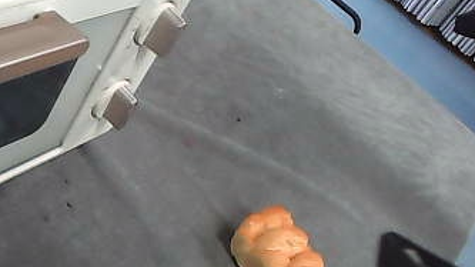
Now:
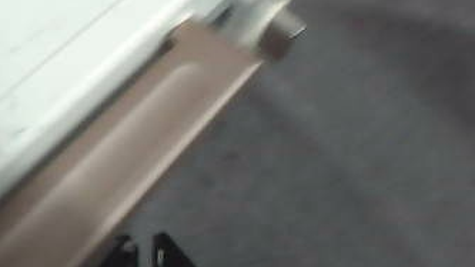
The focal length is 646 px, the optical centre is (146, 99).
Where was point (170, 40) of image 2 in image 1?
[38, 16]
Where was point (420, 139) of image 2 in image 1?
[218, 230]
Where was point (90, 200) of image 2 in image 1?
out of view
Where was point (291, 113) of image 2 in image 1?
[124, 188]
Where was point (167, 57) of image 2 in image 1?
[33, 21]
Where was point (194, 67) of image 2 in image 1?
[46, 29]
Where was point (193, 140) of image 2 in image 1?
[37, 59]
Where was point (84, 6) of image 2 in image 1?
out of view
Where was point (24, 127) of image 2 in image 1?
out of view
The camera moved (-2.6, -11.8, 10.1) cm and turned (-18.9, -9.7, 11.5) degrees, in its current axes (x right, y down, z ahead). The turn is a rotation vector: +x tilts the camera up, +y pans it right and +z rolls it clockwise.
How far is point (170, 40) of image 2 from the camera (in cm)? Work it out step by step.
In image 1: (38, 16)
Lens distortion: small
With the camera's turn undone = (38, 16) rotated by (18.9, 9.7, -11.5) degrees = (105, -200)
Shift in y = -200 - 40 = -240 px
Pixels from centre = -200 - 99 = -299 px
Depth = (focal length * move down - pixels from centre * move ahead) / shift = (646 * (-11.8) - (-299) * 10.1) / (-240) = (-7622.8 - (-3019.9)) / (-240) = -4602.9 / (-240) = 19.2 cm
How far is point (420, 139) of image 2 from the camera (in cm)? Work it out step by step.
In image 1: (218, 230)
Lens distortion: small
With the camera's turn undone = (218, 230) rotated by (18.9, 9.7, -11.5) degrees = (335, -12)
Shift in y = -12 - 139 = -151 px
Pixels from centre = -12 - 99 = -111 px
Depth = (focal length * move down - pixels from centre * move ahead) / shift = (646 * (-11.8) - (-111) * 10.1) / (-151) = (-7622.8 - (-1121.1)) / (-151) = -6501.7 / (-151) = 43.1 cm
